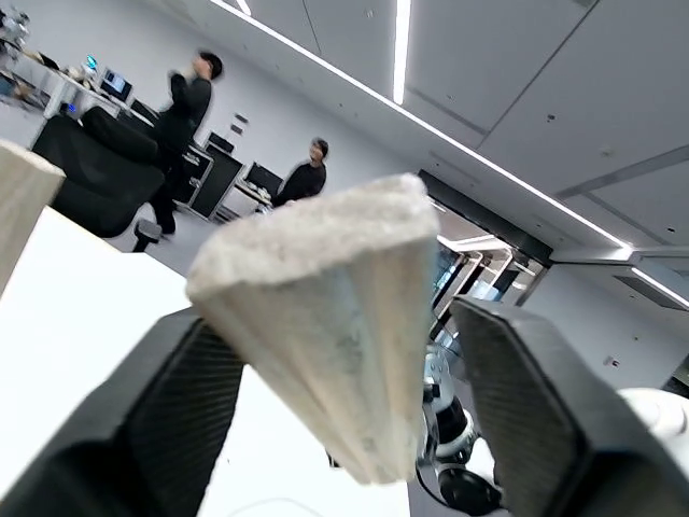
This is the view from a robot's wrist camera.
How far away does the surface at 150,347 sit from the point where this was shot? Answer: 6.1 centimetres.
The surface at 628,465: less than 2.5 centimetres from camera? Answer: No.
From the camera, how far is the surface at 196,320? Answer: 6.7 centimetres.
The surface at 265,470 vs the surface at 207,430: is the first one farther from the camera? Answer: Yes.
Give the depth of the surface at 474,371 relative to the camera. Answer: 8.1 centimetres.
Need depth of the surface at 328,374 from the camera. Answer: 8.3 centimetres.
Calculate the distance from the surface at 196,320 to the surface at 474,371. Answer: 6.6 centimetres.
